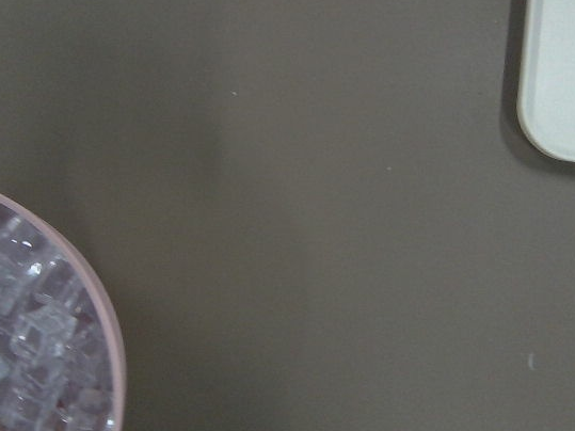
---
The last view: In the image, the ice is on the left.
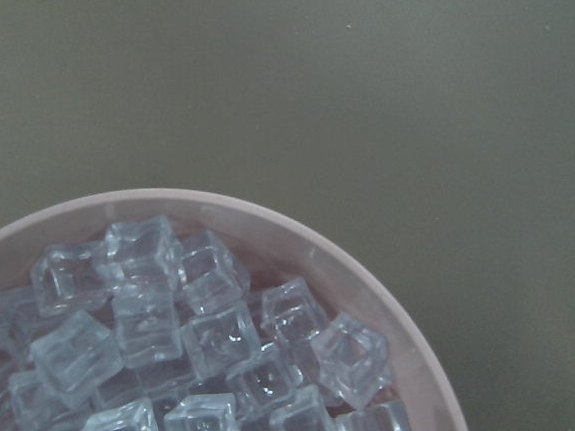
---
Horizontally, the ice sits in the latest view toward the left.
